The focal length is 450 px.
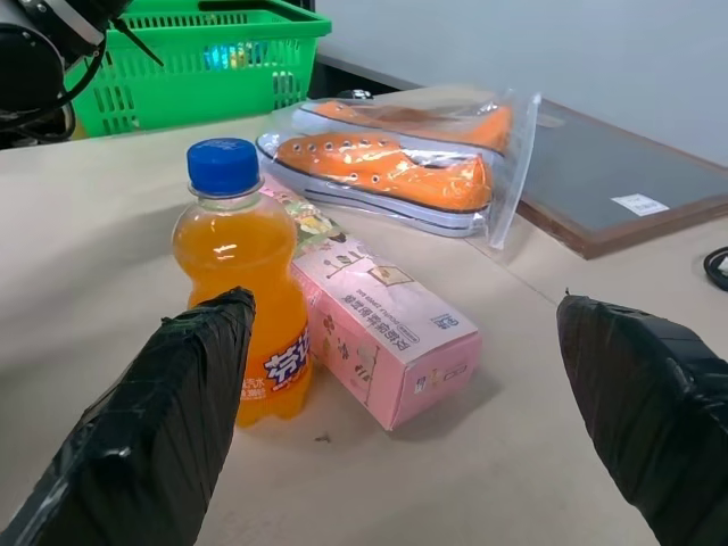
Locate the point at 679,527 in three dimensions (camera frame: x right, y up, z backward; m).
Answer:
(0.046, -0.036, -0.063)

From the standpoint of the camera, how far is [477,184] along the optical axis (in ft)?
1.29

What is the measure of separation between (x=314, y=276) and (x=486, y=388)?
0.12 metres

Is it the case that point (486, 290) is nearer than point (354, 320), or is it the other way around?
point (354, 320)

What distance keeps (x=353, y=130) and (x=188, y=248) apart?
303 mm

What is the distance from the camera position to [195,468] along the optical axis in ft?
0.22

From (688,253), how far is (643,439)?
0.41 metres

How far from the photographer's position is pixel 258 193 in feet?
0.66

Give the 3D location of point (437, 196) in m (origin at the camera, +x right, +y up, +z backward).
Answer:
(0.069, 0.068, -0.399)

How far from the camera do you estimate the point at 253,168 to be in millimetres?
192

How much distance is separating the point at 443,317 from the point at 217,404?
194 millimetres

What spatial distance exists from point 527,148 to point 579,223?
0.09 meters

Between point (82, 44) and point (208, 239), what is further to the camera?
point (82, 44)

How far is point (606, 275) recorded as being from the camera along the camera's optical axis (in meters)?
0.37

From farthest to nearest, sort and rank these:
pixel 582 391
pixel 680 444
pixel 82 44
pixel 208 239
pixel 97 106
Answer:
pixel 97 106 > pixel 82 44 > pixel 208 239 > pixel 582 391 > pixel 680 444

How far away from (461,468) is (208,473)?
0.613ft

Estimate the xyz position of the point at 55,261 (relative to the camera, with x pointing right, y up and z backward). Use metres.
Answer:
(-0.261, 0.010, -0.379)

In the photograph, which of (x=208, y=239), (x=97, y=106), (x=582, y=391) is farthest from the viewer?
(x=97, y=106)

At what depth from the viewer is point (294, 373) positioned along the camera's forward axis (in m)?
0.24

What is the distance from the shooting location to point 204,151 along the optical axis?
18.6 centimetres

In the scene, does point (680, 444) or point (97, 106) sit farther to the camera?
point (97, 106)

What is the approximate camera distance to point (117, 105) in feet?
1.98

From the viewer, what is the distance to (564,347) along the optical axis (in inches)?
3.87
